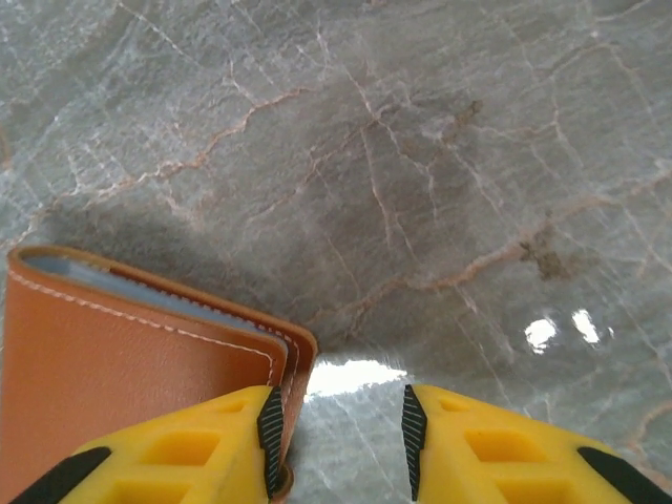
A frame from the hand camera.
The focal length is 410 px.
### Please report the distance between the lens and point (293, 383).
about 4 in

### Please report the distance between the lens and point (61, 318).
about 4 in

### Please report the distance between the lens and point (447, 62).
about 3 in

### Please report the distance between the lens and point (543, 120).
about 3 in

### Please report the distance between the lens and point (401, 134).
about 4 in

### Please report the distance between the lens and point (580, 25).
about 3 in

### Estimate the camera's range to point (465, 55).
about 3 in

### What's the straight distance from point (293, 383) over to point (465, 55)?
about 3 in

